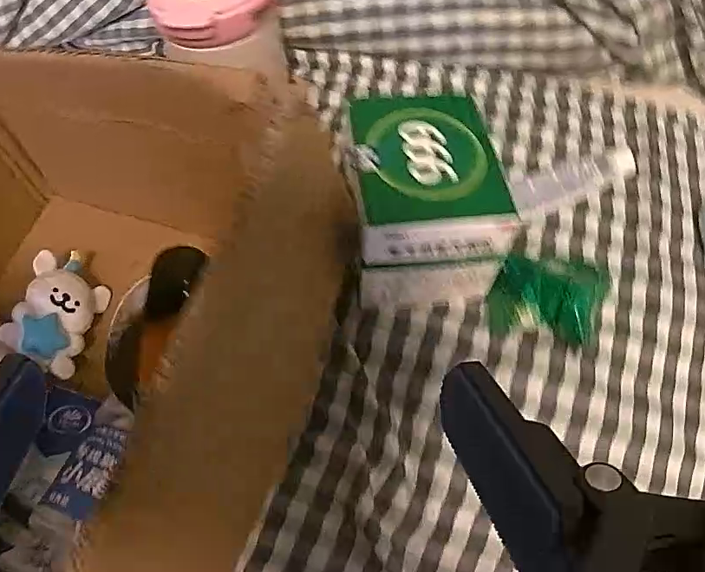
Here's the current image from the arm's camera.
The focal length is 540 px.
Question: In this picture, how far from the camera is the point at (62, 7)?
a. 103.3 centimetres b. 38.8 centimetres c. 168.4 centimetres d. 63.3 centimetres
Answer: b

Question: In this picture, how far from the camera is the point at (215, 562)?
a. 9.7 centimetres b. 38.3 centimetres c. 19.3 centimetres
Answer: c

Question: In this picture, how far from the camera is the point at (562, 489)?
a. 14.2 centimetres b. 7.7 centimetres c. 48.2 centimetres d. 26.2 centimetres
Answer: b

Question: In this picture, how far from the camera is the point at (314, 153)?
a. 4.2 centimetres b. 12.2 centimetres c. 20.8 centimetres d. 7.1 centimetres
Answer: c

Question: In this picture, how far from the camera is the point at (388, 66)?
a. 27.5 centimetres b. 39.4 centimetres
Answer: b

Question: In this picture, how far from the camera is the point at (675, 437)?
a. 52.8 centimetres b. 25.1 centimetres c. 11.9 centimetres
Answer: b

